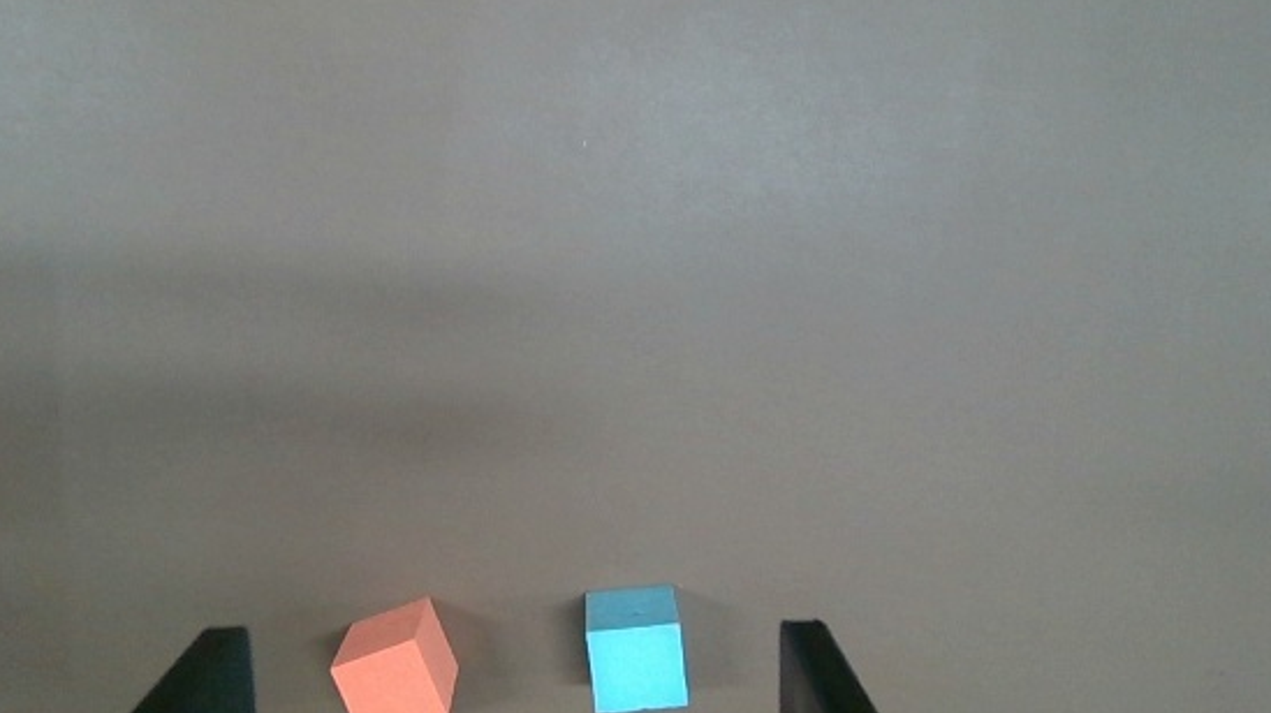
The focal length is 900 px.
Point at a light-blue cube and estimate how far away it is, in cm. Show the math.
Location: (635, 647)
Endpoints: (629, 588), (642, 710)
Apparent size = √((642 - 629)² + (710 - 588)²) = 123 px
True size ≈ 7.8 cm
Distance = focal length · true size / apparent size = 900 · 7.8 / 123 = 57.1 cm
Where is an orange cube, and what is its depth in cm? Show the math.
Location: (394, 670)
Endpoints: (341, 693), (450, 652)
Apparent size = √((450 - 341)² + (693 - 652)²) = 116 px
True size ≈ 7.5 cm
Distance = focal length · true size / apparent size = 900 · 7.5 / 116 = 58.2 cm
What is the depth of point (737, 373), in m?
0.609
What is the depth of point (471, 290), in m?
0.602
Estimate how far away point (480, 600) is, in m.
0.632
